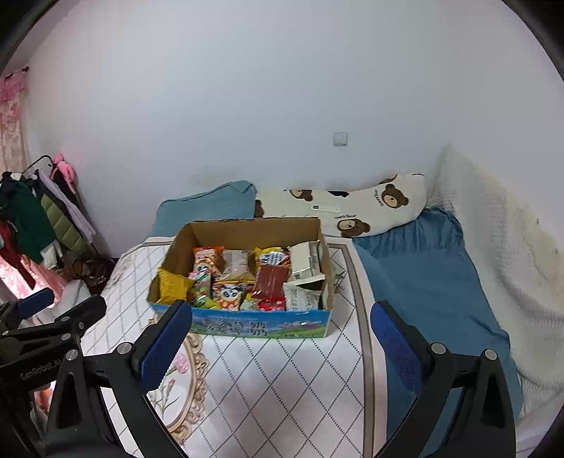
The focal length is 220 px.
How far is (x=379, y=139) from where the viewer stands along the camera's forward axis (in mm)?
1077

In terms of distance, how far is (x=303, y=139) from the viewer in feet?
3.710

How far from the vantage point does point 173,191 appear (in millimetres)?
1366

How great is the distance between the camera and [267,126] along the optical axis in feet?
3.586

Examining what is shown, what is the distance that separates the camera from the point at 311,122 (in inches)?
41.94

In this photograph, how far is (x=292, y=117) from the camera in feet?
3.456

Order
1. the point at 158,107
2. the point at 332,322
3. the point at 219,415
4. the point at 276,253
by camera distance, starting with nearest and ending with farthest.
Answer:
1. the point at 219,415
2. the point at 332,322
3. the point at 276,253
4. the point at 158,107

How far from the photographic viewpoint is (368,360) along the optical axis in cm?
34.2

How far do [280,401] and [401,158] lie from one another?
53.15 inches

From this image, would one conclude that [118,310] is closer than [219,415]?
No

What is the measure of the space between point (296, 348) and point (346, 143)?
3.642 feet

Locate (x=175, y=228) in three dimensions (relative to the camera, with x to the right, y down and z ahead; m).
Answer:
(-0.654, -0.066, 1.243)

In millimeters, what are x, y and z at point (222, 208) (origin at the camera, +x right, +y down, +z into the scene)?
(-350, -178, 1258)

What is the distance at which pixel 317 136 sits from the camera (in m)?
1.112

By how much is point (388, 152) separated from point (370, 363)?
1.181 metres

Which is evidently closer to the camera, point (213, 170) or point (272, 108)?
point (272, 108)

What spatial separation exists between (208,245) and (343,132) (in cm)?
96.7

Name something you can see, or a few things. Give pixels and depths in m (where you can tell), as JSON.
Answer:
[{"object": "blue sheet", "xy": [423, 268], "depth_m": 0.871}, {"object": "white blanket", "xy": [511, 254]}]
